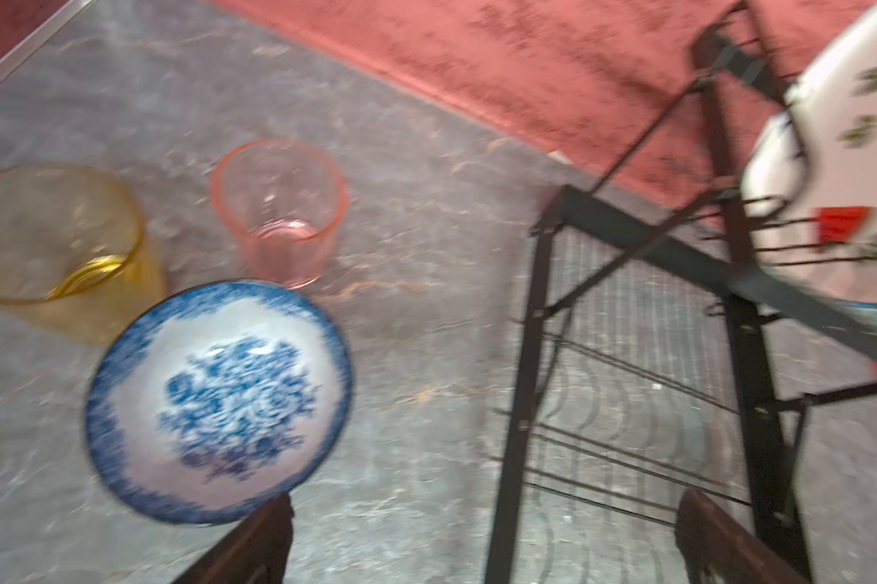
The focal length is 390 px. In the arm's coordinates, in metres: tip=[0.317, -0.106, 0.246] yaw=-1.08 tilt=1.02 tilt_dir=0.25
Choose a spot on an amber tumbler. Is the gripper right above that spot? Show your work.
Amber tumbler: at (37, 236)
Where the gripper would land: (360, 524)
Error right in the picture ≈ -0.224 m
Error up in the picture ≈ 0.148 m
Picture right, in the arm's axes = (cos(yaw), sin(yaw)) = (cos(-1.08), sin(-1.08)) = (0.471, -0.882)
Picture up, in the arm's axes = (-sin(yaw), cos(yaw)) = (0.882, 0.471)
Move = error right × picture right + error up × picture up = -0.224 × (0.471, -0.882) + 0.148 × (0.882, 0.471) = (0.025, 0.267) m
Target = tip + move = (0.317, -0.106) + (0.025, 0.267) = (0.342, 0.161) m
Length of the move = √(0.025² + 0.267²) = 0.268 m
Lined up (within 0.02 m)? 0.268 ≥ 0.02, so no
